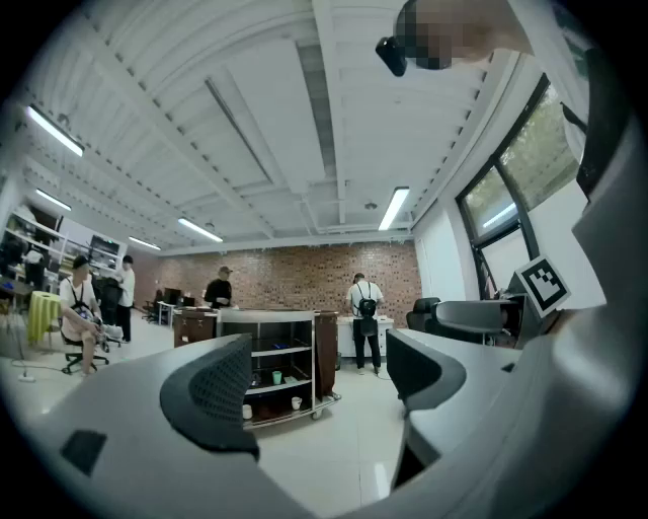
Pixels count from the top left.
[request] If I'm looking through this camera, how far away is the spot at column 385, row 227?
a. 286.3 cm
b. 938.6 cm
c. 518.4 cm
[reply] a.
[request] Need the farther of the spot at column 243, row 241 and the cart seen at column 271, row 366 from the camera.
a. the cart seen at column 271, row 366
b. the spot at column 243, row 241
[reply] b.
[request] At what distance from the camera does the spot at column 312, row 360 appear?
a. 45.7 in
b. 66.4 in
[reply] a.
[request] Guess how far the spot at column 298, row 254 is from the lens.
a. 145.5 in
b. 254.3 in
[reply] a.
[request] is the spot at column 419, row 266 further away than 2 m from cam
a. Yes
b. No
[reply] a.
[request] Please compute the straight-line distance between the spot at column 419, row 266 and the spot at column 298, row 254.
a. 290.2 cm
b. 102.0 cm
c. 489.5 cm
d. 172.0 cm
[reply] a.
